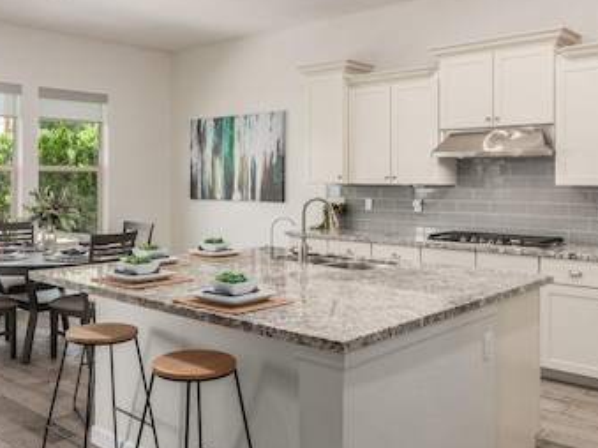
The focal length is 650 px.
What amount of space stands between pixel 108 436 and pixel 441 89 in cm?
349

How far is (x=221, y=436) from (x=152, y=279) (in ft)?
2.35

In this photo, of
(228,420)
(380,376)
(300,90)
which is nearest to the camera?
(380,376)

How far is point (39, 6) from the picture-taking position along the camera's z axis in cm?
563

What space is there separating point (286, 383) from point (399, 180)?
325cm

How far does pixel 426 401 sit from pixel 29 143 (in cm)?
532

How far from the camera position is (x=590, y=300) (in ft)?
14.2

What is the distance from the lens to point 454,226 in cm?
558

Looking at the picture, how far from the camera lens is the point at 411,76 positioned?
538 centimetres

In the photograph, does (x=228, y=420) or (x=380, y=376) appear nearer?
(x=380, y=376)

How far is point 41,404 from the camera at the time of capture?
12.9ft

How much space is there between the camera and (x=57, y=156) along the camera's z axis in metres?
6.86

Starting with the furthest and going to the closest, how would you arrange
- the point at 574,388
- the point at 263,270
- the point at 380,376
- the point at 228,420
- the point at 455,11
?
the point at 455,11, the point at 574,388, the point at 263,270, the point at 228,420, the point at 380,376

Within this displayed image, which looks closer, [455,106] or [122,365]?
[122,365]

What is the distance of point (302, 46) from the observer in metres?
6.54

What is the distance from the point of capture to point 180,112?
781 cm

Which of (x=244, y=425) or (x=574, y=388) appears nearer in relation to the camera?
(x=244, y=425)

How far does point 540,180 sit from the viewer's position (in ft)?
16.7

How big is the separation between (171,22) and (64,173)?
2.05m

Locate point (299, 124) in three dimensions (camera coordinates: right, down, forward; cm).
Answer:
(-1, -101, 657)

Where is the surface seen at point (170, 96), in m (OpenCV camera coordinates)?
(-1.60, -1.58, 7.91)

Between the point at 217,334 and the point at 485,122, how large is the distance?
3.00m

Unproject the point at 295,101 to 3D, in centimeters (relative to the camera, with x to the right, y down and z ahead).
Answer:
(-4, -125, 660)
